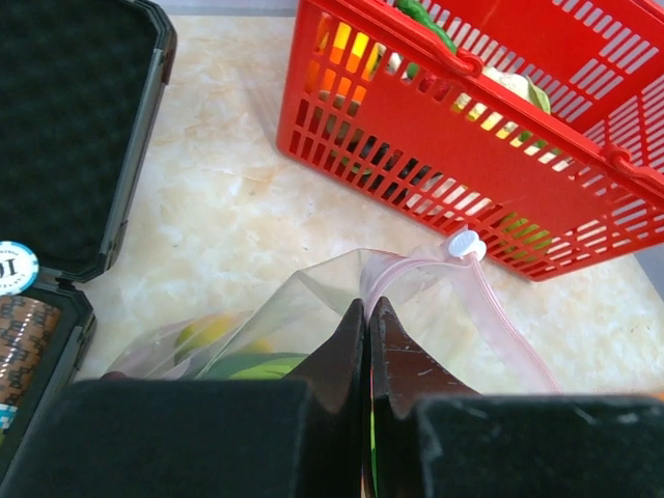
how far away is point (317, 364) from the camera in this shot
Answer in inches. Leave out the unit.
3.6
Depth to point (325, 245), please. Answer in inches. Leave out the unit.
19.7
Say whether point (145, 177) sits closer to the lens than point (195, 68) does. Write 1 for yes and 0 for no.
1
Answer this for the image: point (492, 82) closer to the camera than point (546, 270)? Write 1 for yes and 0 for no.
1
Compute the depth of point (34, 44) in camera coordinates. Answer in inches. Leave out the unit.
13.1
